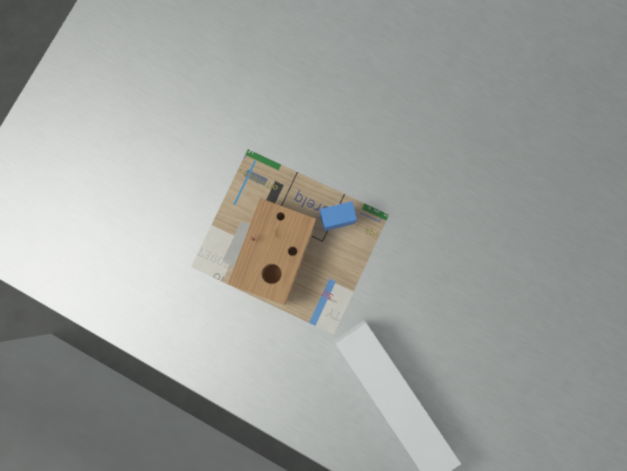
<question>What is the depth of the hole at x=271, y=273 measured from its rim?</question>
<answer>0.05 meters</answer>
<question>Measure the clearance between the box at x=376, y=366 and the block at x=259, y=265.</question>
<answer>0.10 meters</answer>
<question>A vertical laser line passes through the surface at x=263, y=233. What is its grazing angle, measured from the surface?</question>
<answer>90°</answer>
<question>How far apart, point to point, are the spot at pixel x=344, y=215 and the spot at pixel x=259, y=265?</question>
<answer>0.15 meters</answer>
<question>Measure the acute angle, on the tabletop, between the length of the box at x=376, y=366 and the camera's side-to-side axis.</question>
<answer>56°</answer>
